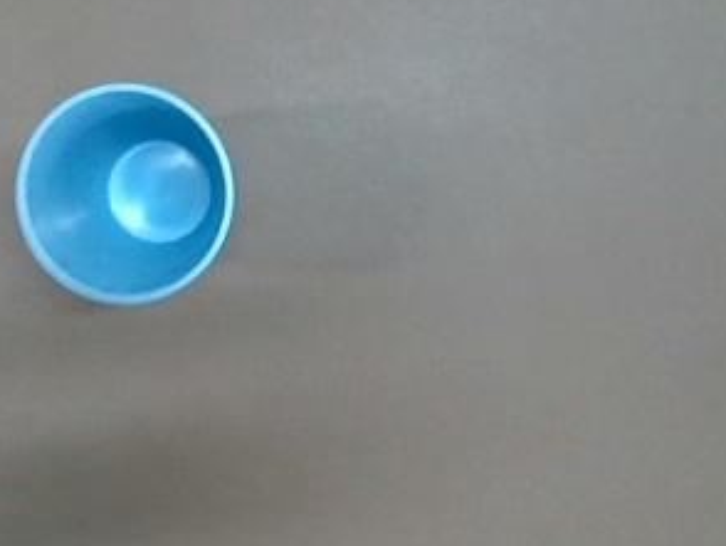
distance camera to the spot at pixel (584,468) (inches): 18.2
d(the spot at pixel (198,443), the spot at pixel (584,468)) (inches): 7.1
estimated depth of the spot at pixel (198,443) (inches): 17.6
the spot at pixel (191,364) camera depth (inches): 17.4
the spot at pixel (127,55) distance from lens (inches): 16.8
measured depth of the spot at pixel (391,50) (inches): 17.2
